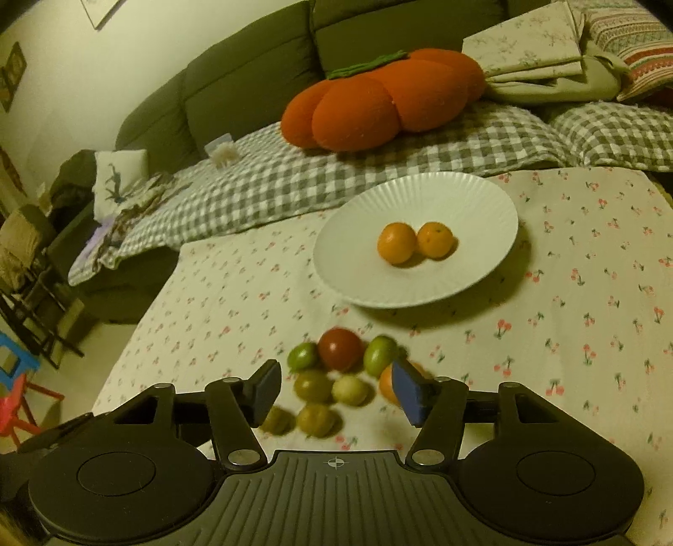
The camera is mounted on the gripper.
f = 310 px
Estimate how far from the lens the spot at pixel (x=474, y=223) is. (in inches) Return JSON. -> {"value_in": 11.6}
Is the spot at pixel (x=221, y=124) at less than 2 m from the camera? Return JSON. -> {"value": true}
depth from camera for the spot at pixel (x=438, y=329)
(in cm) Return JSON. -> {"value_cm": 24.9}
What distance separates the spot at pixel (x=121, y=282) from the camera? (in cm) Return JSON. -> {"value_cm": 83.8}
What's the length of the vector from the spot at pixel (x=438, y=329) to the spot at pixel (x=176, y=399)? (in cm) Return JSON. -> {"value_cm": 21.3}
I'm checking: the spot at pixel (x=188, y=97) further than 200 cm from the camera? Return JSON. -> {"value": false}
